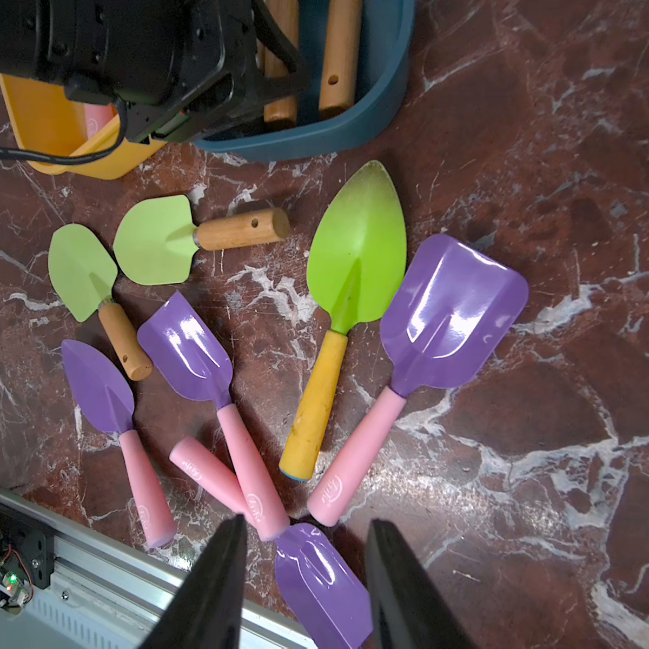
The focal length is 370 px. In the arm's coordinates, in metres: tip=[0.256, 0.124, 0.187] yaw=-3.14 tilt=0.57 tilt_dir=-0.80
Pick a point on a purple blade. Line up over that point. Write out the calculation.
Purple blade: pixel (458, 303)
Spot straight below the gripper: (407, 391)
Offset right in the picture ≈ 0.031 m
Offset up in the picture ≈ 0.057 m
Picture right, in the arm's axes = (cos(yaw), sin(yaw)) = (cos(-3.14), sin(-3.14)) = (-1.000, -0.002)
Picture up, in the arm's axes = (-sin(yaw), cos(yaw)) = (0.002, -1.000)
Move = offset right · picture right + offset up · picture up = 0.031 · (-1.000, -0.002) + 0.057 · (0.002, -1.000) = (-0.031, -0.057) m
Goal = tip + move = (0.256, 0.124) + (-0.031, -0.057) = (0.225, 0.067) m
Length of the move = √((-0.031)² + (-0.057)²) = 0.065 m
Lined up before the move (within 0.02 m)? 0.065 ≥ 0.02, so no
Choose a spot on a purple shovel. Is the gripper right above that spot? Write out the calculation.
Purple shovel: pixel (98, 384)
Spot straight below the gripper: (407, 391)
Offset right in the picture ≈ -0.308 m
Offset up in the picture ≈ -0.025 m
Picture right, in the arm's axes = (cos(yaw), sin(yaw)) = (cos(-3.14), sin(-3.14)) = (-1.000, -0.002)
Picture up, in the arm's axes = (-sin(yaw), cos(yaw)) = (0.002, -1.000)
Move = offset right · picture right + offset up · picture up = -0.308 · (-1.000, -0.002) + (-0.025) · (0.002, -1.000) = (0.308, 0.026) m
Goal = tip + move = (0.256, 0.124) + (0.308, 0.026) = (0.564, 0.150) m
Length of the move = √(0.308² + 0.026²) = 0.309 m
Lined up (within 0.02 m)? 0.309 ≥ 0.02, so no
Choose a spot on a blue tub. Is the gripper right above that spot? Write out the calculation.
Blue tub: pixel (386, 28)
Spot straight below the gripper: (407, 391)
Offset right in the picture ≈ -0.021 m
Offset up in the picture ≈ 0.231 m
Picture right, in the arm's axes = (cos(yaw), sin(yaw)) = (cos(-3.14), sin(-3.14)) = (-1.000, -0.002)
Picture up, in the arm's axes = (-sin(yaw), cos(yaw)) = (0.002, -1.000)
Move = offset right · picture right + offset up · picture up = -0.021 · (-1.000, -0.002) + 0.231 · (0.002, -1.000) = (0.021, -0.231) m
Goal = tip + move = (0.256, 0.124) + (0.021, -0.231) = (0.277, -0.107) m
Length of the move = √(0.021² + (-0.231)²) = 0.232 m
Lined up (within 0.02 m)? 0.232 ≥ 0.02, so no
